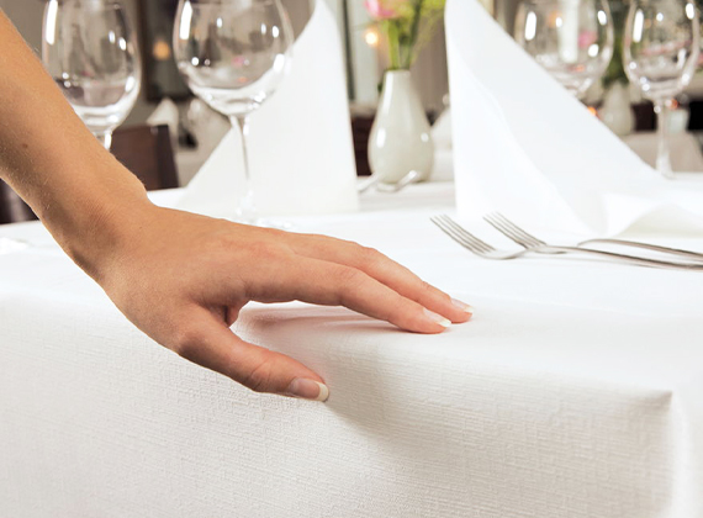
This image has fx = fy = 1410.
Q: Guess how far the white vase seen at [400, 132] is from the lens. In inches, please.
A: About 72.4 inches
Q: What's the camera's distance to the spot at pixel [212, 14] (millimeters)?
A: About 1403 millimeters
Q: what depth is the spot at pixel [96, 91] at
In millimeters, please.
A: About 1505 millimeters
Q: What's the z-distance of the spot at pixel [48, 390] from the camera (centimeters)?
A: About 118.3 centimeters
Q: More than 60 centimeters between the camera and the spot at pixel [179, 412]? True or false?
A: True
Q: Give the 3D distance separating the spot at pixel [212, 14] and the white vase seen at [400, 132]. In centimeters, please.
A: About 48.7 centimeters
